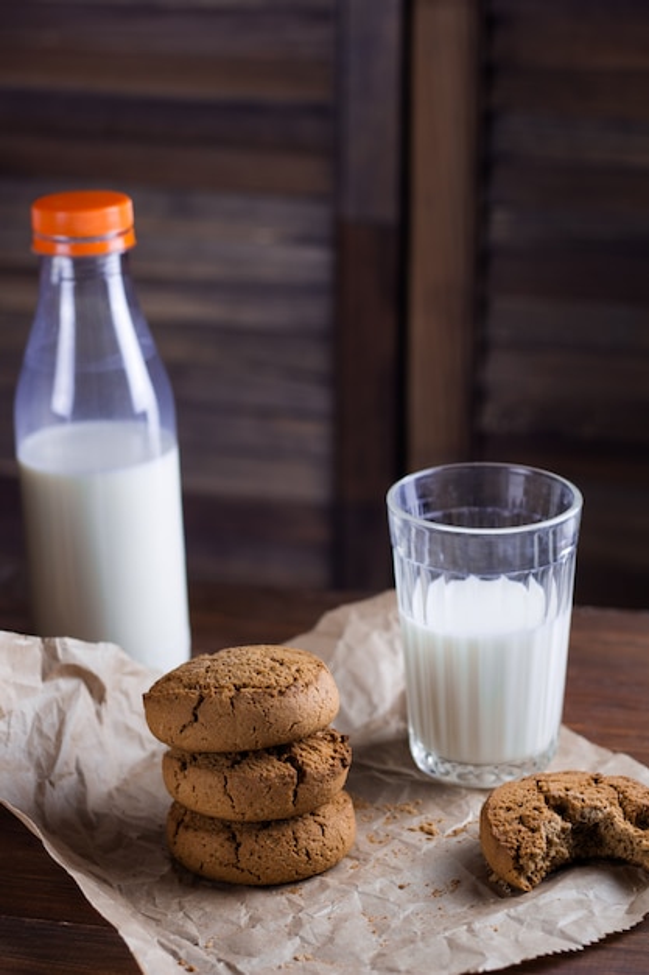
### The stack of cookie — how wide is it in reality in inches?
2.5

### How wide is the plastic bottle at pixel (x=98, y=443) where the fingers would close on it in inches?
2.5

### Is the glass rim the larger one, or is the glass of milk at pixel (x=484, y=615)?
glass of milk

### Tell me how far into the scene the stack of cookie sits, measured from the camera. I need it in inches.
30.5

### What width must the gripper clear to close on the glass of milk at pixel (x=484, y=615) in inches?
2.5

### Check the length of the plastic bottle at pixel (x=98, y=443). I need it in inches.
7.5

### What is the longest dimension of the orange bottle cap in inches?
1.5

